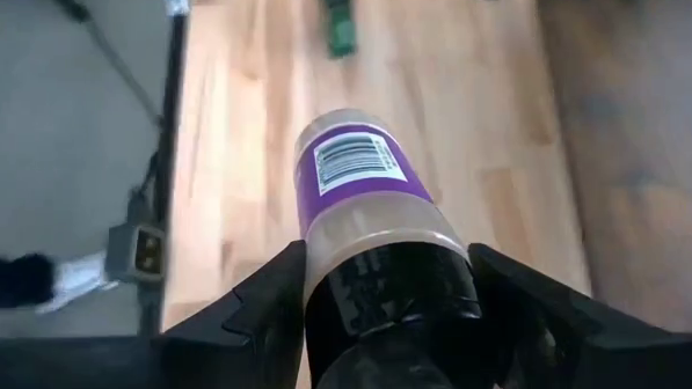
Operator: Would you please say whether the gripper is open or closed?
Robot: The gripper is partly closed, with its fingers around an object.
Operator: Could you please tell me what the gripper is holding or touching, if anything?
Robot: A bottle-like container with a purple label
Operator: The spot at (340, 27) or the purple label at (363, 186), farther from camera?
Robot: spot at (340, 27)
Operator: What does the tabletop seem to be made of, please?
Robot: The tabletop seems to be made of wood.
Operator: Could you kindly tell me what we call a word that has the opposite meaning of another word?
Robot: A word with the opposite meaning of another is called an antonym.
